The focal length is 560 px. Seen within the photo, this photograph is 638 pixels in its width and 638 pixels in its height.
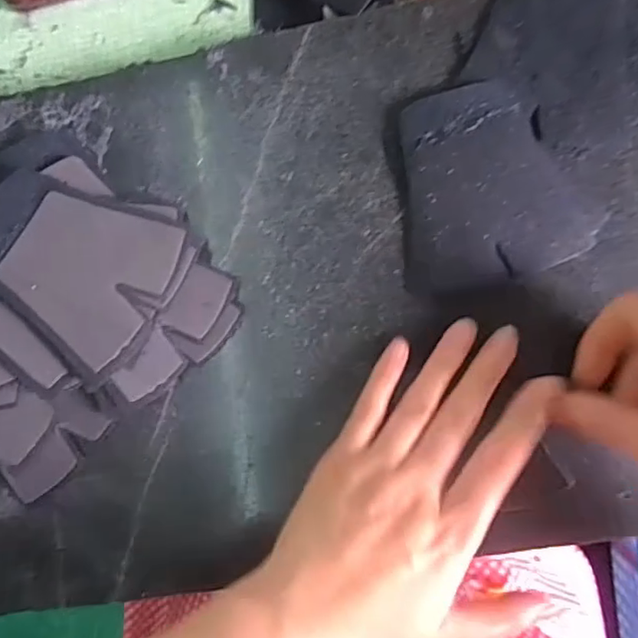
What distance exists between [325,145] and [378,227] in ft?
0.180

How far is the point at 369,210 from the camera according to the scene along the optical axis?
0.308 m

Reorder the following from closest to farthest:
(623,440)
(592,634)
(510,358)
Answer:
(623,440) < (510,358) < (592,634)

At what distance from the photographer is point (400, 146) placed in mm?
303

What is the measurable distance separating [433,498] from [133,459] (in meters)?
0.158

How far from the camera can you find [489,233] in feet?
0.985

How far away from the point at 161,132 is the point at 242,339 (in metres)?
0.128

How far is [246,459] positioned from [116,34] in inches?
10.81

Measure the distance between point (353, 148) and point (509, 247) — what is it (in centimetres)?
9.7

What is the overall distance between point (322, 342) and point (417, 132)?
0.122 meters

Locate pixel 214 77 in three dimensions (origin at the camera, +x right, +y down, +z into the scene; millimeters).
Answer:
(-61, -138, 308)

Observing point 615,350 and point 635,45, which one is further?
point 635,45

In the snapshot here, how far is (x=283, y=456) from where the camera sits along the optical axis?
30.1cm

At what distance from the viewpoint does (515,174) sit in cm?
30.1

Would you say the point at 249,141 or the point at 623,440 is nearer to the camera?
the point at 623,440

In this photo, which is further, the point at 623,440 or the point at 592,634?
the point at 592,634

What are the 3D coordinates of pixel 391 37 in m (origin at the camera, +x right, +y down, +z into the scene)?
(0.038, -0.156, 0.310)

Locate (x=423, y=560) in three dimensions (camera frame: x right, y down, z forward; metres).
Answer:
(0.043, 0.103, 0.252)

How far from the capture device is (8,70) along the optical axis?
33.1 cm

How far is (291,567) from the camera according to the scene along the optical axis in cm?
24.9

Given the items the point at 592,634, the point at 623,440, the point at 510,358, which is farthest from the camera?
the point at 592,634

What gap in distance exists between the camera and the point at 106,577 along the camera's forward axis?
297 millimetres

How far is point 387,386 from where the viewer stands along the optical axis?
0.290 metres
